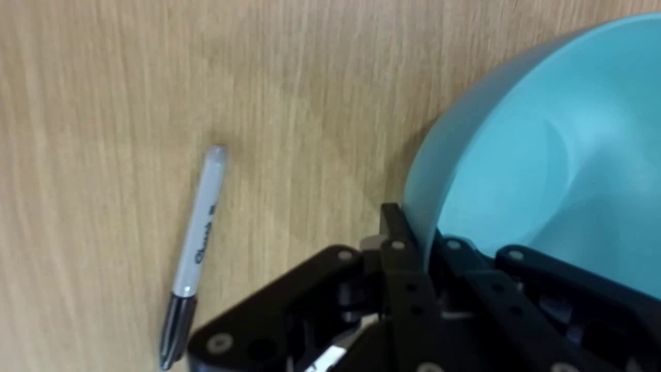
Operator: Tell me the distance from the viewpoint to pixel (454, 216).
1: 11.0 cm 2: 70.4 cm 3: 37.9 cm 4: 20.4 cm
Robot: 4
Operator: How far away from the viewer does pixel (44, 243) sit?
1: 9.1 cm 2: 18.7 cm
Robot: 2
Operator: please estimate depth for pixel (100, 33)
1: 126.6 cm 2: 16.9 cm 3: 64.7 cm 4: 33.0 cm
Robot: 2
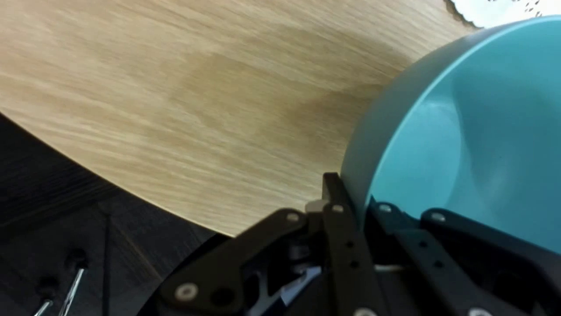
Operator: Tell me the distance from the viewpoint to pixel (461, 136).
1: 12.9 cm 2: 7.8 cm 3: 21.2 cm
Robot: 3
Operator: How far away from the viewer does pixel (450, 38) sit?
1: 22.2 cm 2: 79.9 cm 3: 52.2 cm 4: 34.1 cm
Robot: 1
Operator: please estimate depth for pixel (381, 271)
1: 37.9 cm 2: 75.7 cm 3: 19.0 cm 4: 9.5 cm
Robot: 4
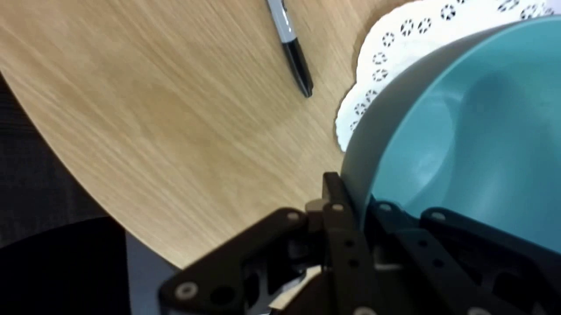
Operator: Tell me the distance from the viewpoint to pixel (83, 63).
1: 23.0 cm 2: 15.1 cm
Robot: 1
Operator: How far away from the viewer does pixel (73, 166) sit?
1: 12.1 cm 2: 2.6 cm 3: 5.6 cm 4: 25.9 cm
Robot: 4
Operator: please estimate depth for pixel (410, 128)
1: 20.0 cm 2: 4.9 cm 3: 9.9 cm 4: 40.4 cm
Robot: 1
